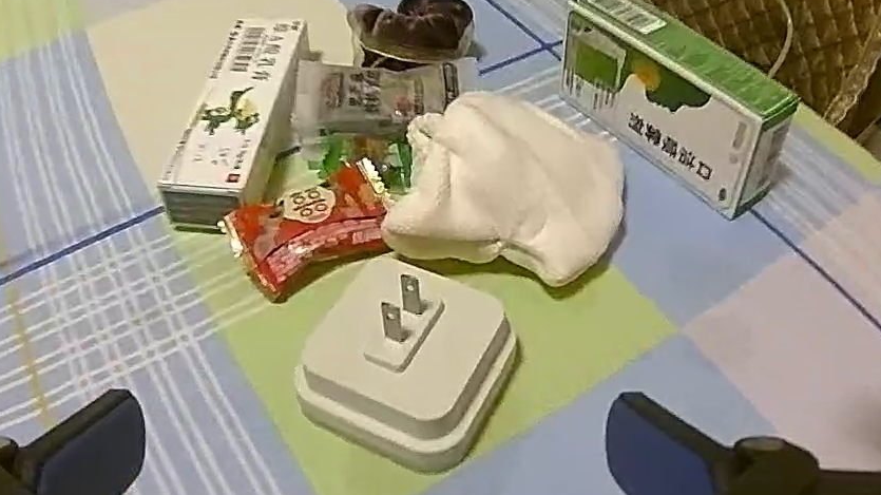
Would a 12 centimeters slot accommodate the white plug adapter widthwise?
Yes.
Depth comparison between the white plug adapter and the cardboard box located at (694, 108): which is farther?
cardboard box
